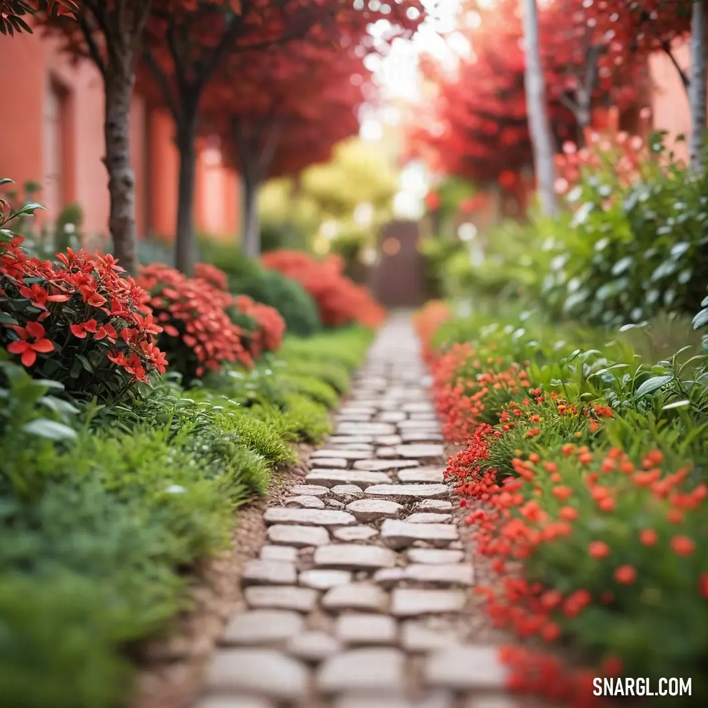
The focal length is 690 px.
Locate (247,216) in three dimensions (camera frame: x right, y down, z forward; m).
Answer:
(-1.68, -2.15, 10.89)

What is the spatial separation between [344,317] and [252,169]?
2.67 metres

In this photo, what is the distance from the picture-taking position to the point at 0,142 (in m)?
6.29

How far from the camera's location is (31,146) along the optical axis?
6.85 m

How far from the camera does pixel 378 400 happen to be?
5.66 meters

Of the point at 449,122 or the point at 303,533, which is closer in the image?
the point at 303,533

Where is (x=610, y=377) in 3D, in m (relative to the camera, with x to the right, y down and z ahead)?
(1.31, 0.12, 3.54)

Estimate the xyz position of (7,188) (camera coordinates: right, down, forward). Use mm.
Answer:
(-3135, -1495, 6286)

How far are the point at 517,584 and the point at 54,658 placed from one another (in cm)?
129

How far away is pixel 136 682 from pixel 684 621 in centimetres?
139

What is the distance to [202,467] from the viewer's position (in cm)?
289

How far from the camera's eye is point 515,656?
71.5 inches

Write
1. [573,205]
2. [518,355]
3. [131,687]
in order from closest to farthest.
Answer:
[131,687], [518,355], [573,205]

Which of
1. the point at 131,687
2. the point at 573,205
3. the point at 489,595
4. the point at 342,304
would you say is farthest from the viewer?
the point at 342,304

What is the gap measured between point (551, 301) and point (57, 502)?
4.66 metres

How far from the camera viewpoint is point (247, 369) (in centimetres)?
512

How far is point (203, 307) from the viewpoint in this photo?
14.3 feet

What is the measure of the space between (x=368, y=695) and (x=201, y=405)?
6.55 feet

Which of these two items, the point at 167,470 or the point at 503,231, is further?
the point at 503,231

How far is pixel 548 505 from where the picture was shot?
228cm

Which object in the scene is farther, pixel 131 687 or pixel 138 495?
pixel 138 495

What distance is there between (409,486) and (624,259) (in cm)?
255

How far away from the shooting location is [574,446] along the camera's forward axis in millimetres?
2656
